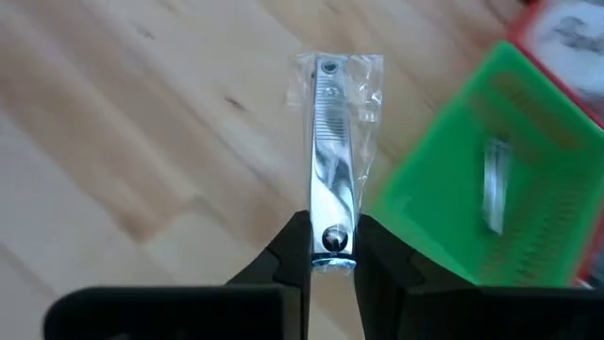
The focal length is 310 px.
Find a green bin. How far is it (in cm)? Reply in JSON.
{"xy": [491, 197], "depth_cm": 23.5}
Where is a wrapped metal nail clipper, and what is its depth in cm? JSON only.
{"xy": [332, 161], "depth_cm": 10.1}
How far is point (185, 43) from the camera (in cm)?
21.2
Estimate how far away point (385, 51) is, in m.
0.25
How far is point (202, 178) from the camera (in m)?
0.19
